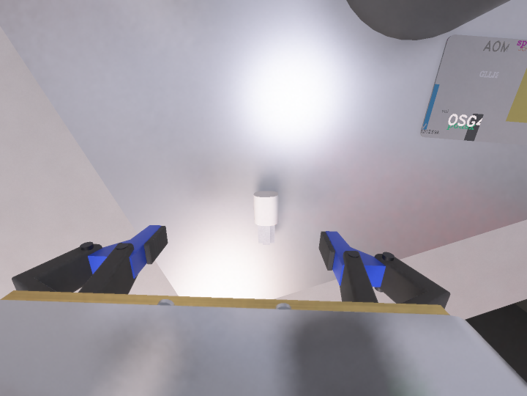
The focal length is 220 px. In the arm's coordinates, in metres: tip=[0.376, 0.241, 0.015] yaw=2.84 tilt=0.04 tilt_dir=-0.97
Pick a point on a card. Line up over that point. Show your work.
Card: at (479, 92)
Where the gripper would land: (250, 210)
Offset right in the image ≈ 0.132 m
Offset up in the image ≈ 0.082 m
Image right, in the arm's axes = (cos(yaw), sin(yaw)) = (cos(2.84), sin(2.84)) = (-0.955, 0.297)
Image up, in the arm's axes = (-sin(yaw), cos(yaw)) = (-0.297, -0.955)
Move = offset right × image right + offset up × image up = 0.132 × (-0.955, 0.297) + 0.082 × (-0.297, -0.955) = (-0.150, -0.039) m
Target = tip + move = (0.376, 0.241) + (-0.150, -0.039) = (0.226, 0.202) m
Length of the move = √((-0.150)² + (-0.039)²) = 0.155 m
Lined up to begin with (within 0.02 m)? 0.155 ≥ 0.02, so no
